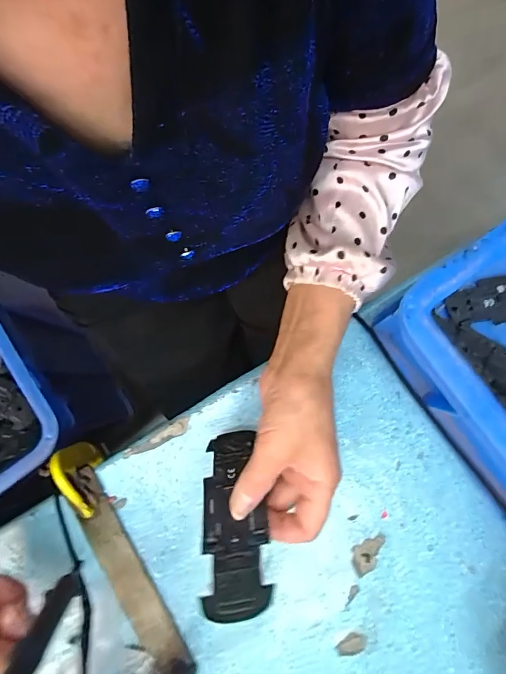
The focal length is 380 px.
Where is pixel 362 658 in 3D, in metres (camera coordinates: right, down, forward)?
(0.095, 0.266, 0.349)

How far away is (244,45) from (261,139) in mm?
50

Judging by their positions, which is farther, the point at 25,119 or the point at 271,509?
the point at 271,509

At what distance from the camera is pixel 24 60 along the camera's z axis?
0.147 meters

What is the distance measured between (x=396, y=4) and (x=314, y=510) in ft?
1.058

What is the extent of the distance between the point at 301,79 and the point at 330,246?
11.9cm

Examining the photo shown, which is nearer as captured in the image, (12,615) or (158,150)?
(158,150)

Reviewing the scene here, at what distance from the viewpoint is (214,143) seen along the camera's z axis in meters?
0.201

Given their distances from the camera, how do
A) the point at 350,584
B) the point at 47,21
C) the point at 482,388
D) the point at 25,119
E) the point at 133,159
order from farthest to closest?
the point at 350,584 > the point at 482,388 > the point at 133,159 > the point at 25,119 > the point at 47,21

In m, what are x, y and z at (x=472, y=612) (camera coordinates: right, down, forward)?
(0.195, 0.238, 0.352)

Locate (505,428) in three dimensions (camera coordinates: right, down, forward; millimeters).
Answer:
(164, 58, 244)

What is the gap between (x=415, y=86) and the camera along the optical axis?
10.19 inches

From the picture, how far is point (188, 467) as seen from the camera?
1.192ft

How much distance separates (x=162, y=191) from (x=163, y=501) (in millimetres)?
270

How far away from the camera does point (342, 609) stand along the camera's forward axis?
1.144 ft

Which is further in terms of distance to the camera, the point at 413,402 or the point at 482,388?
the point at 413,402

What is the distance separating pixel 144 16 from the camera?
14.0cm

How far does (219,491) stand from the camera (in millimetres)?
300

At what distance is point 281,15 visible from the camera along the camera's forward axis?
0.162 m

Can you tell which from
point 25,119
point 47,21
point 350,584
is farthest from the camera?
point 350,584

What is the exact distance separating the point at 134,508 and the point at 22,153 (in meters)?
0.296

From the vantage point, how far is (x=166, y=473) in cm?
36.3

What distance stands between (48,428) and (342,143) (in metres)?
0.455
